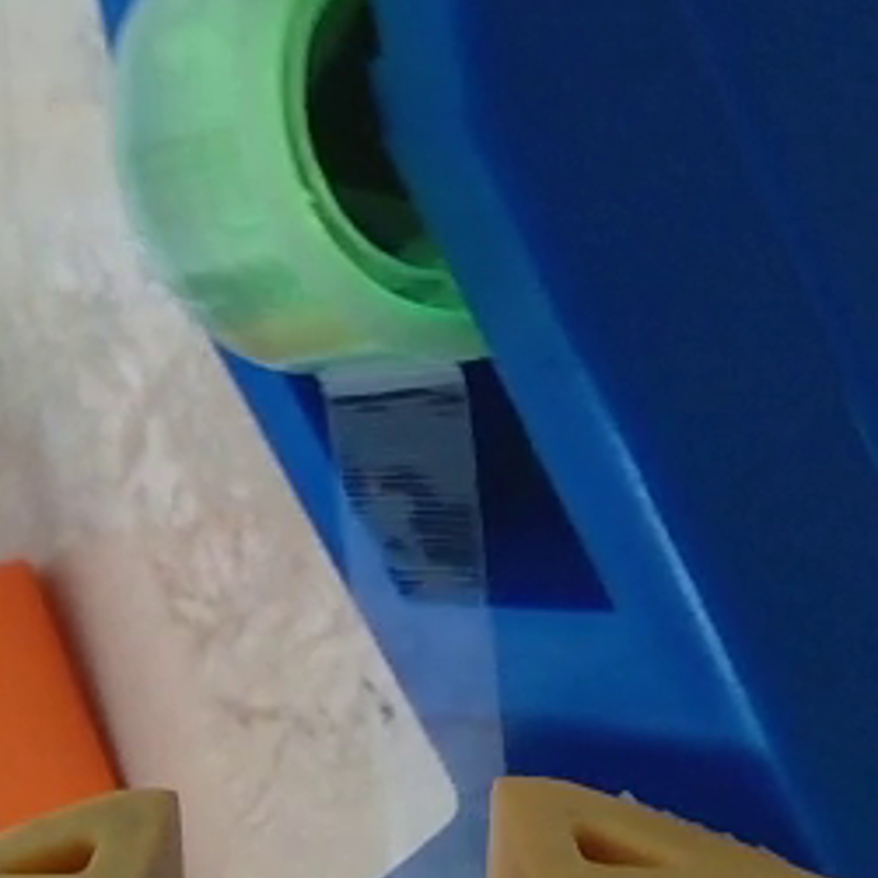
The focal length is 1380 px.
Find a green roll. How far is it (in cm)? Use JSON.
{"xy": [274, 215], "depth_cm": 10.8}
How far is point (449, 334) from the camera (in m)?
0.116
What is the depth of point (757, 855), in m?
0.080
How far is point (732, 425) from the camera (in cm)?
11.3
